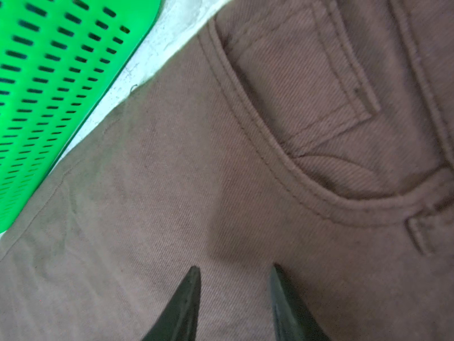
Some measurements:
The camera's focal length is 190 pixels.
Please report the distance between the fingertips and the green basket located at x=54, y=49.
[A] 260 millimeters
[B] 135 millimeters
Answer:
[B]
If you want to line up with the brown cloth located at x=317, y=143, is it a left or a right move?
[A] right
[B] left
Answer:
[A]
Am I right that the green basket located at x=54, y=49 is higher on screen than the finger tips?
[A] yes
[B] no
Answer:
[A]
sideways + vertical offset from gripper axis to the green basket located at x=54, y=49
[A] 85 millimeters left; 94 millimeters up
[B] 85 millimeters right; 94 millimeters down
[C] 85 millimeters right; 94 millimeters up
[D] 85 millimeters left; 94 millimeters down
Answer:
[A]
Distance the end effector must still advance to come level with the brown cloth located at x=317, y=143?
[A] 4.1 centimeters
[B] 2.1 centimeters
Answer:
[B]
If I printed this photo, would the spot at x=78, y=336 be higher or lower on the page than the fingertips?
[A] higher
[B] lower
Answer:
[B]
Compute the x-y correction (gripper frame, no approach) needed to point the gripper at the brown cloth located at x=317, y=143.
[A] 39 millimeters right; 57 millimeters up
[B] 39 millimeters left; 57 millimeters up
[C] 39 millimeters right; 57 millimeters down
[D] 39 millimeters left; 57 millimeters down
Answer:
[A]
